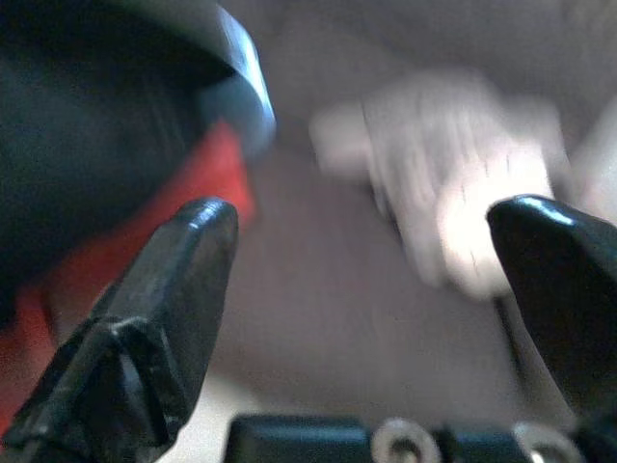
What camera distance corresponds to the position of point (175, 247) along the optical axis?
2.70 inches

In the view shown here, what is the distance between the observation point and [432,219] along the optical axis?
724 millimetres

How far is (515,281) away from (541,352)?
0.65 inches

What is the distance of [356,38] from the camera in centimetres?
90.7

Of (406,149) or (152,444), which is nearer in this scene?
(152,444)

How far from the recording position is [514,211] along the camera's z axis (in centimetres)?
9.4

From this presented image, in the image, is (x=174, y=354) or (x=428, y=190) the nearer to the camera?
(x=174, y=354)

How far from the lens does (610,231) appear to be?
7.3 cm

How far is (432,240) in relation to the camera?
71.1 centimetres

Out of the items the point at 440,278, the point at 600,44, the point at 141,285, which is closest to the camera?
the point at 141,285

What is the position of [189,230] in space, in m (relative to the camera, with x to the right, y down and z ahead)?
(-0.023, 0.000, 0.074)

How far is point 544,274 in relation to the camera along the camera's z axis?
7.9 cm

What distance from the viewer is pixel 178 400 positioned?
65 mm

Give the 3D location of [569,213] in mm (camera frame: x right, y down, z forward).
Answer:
(54, -3, 80)

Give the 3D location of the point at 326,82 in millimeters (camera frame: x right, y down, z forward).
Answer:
(39, -345, 911)

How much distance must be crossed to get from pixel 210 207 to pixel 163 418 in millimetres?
43

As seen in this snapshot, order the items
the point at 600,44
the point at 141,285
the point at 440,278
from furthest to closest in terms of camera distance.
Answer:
the point at 600,44
the point at 440,278
the point at 141,285

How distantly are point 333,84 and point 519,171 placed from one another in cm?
45.3

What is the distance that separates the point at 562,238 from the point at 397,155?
0.822 m

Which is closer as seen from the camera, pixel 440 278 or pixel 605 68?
pixel 440 278

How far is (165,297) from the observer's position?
61 mm

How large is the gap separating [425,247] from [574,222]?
0.664m

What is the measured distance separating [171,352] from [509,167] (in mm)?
775
